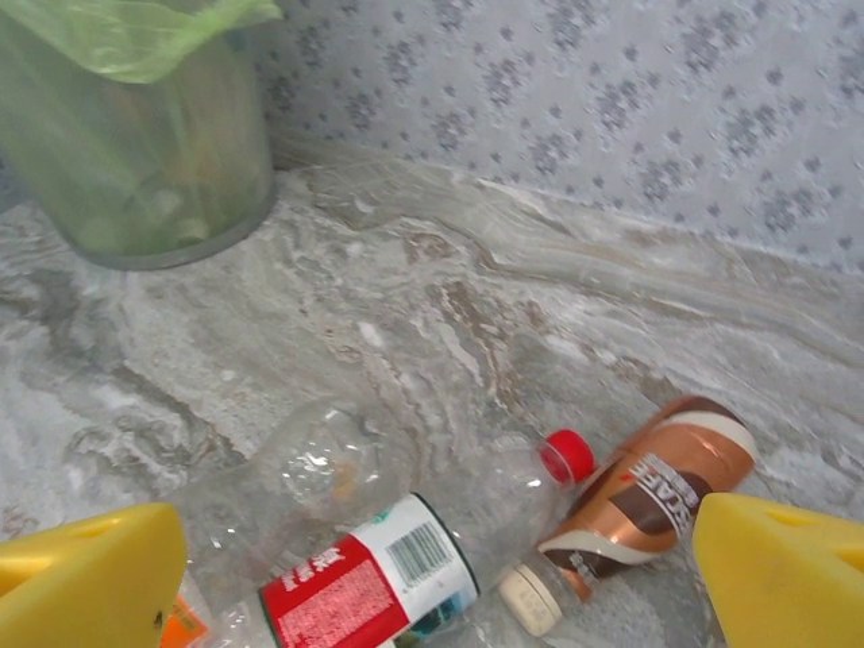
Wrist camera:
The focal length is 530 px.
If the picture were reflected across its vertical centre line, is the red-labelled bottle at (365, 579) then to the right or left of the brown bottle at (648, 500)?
right
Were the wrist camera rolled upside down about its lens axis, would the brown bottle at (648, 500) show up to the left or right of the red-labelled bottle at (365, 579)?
left
